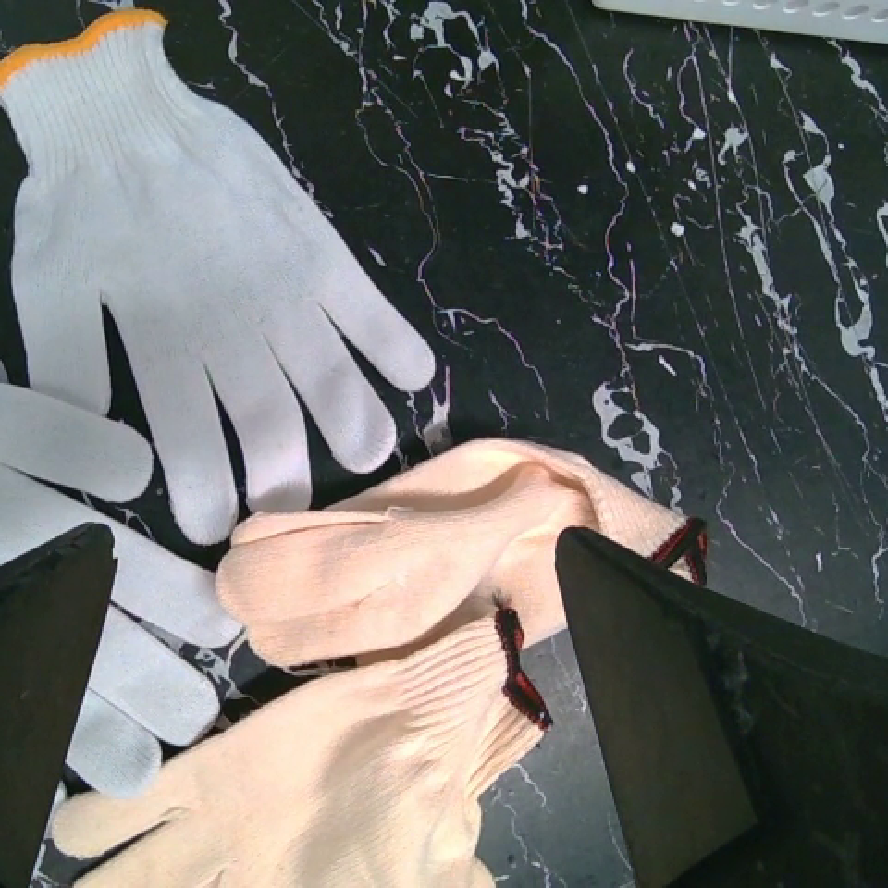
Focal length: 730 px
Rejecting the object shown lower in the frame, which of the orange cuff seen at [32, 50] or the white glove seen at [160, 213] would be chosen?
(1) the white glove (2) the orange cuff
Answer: (2)
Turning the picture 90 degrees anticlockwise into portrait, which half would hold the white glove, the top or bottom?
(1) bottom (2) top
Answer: (1)
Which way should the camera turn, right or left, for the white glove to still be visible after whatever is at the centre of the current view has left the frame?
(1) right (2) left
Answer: (2)
